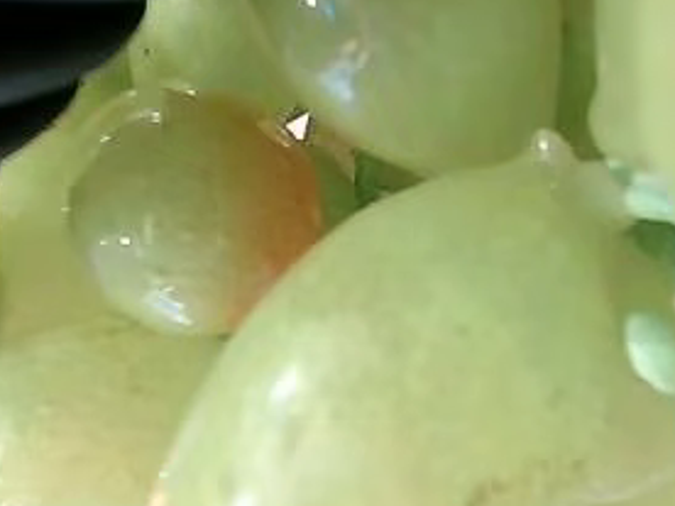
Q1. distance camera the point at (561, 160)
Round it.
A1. 0.06 meters.

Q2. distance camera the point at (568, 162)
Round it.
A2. 0.06 meters.

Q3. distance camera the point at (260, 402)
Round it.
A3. 0.06 meters.

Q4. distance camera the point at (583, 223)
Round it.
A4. 0.06 meters.

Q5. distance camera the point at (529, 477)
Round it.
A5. 0.06 meters.

